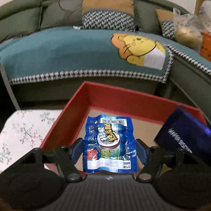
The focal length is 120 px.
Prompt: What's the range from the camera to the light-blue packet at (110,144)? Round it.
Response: I'd estimate 14 cm.

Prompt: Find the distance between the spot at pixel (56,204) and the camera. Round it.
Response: Roughly 4 cm.

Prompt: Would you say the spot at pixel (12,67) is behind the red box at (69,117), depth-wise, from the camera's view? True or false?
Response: true

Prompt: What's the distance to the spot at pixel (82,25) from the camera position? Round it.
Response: It's about 63 cm away.

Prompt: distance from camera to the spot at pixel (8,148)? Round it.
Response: Estimated at 19 cm.

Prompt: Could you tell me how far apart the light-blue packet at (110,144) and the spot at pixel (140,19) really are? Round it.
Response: roughly 99 cm

